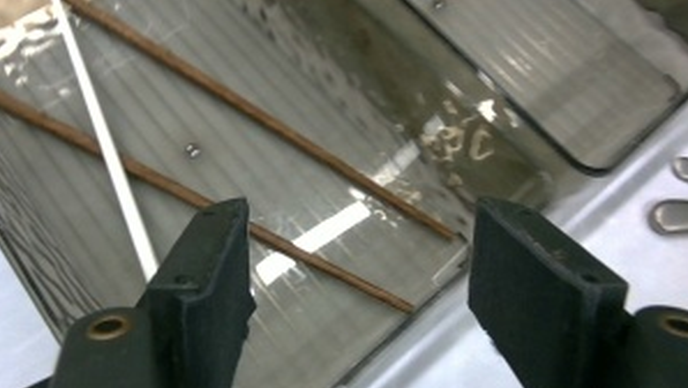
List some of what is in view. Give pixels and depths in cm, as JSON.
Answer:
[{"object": "white chopstick", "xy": [102, 142], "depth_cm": 23.7}]

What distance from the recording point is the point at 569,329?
0.240 ft

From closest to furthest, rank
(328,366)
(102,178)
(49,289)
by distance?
(49,289), (328,366), (102,178)

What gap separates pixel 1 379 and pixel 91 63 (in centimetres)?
16.0

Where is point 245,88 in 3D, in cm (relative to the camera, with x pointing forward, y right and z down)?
(26.4, -5.2, -5.5)

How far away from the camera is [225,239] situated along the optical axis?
0.086m

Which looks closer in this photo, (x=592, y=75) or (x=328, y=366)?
(x=328, y=366)

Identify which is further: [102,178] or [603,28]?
[603,28]

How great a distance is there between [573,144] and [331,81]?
0.434 feet

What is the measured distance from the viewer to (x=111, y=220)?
0.745 feet

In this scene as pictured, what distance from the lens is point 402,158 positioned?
254 millimetres

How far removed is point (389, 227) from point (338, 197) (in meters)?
0.028

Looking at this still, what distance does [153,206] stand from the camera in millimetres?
232

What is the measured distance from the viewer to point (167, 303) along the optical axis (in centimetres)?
6.9

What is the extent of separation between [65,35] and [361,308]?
215 millimetres

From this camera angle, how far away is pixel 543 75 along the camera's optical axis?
0.287 m

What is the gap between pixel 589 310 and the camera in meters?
0.070

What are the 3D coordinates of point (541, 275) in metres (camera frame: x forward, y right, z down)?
(0.079, 0.031, 0.013)
